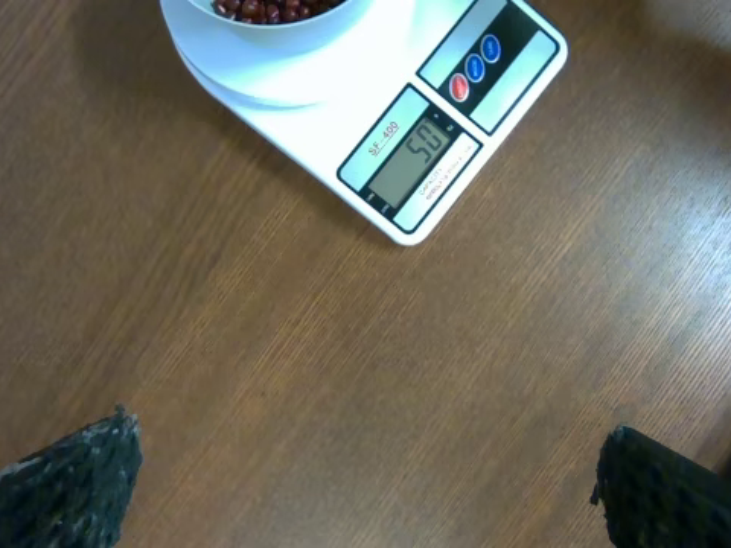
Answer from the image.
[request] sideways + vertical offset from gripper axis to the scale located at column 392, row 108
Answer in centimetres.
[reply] Go 0.9 cm right and 3.4 cm up.
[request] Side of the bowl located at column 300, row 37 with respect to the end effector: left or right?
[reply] The bowl located at column 300, row 37? left.
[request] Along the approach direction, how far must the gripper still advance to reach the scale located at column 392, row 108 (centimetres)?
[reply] 22.1 cm along the approach axis.
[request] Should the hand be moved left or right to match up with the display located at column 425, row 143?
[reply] I'd say right.
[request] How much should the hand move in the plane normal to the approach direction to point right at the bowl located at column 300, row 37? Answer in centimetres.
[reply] It's 3.6 cm left and 7.1 cm up in the gripper's frame.
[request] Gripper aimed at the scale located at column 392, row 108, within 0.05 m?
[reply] yep
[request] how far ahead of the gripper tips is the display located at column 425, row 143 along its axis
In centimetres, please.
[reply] Roughly 21.5 cm.
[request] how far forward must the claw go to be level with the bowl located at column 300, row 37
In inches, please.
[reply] That'd be 7.6 in.
